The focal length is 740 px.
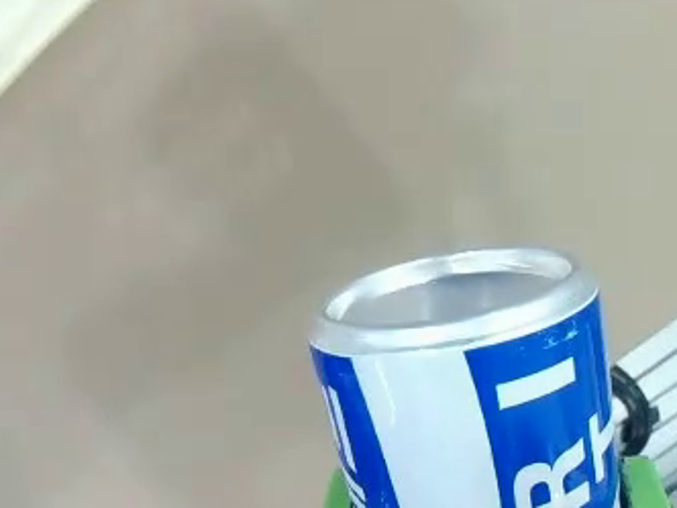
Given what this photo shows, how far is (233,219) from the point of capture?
1.312ft

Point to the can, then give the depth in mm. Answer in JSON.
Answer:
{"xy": [474, 398], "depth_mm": 102}

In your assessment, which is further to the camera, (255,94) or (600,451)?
(255,94)

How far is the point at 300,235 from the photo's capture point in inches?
15.90

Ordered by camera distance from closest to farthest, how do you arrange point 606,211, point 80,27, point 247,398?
point 80,27 → point 606,211 → point 247,398

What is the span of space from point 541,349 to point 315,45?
29.8 centimetres

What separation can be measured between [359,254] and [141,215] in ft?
0.402

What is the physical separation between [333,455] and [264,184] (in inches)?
6.96

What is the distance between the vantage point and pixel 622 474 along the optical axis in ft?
0.419

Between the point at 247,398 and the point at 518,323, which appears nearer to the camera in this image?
the point at 518,323

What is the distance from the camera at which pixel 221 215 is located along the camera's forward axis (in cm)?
39.9

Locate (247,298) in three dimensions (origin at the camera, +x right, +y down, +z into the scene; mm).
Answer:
(-52, 25, 416)

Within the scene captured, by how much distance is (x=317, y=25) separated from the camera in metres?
0.366

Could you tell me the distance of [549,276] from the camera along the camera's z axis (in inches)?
4.66

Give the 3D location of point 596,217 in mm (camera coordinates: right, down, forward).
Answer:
(146, -22, 402)

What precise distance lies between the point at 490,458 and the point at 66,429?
0.402m

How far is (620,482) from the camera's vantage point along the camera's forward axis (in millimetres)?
126

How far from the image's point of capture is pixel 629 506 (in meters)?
0.119
